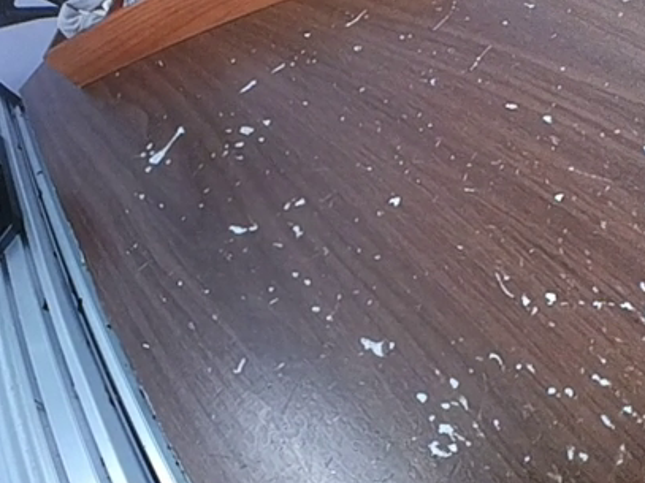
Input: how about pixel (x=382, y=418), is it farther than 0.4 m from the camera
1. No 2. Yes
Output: 1
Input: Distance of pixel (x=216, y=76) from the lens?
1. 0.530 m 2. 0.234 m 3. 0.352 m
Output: 3
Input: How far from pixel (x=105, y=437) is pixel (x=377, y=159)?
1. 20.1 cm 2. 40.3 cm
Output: 1
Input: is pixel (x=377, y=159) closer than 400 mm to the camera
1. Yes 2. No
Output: 1
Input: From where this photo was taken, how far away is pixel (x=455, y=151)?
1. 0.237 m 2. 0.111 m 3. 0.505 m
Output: 1
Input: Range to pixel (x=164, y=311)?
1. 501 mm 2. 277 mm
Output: 2
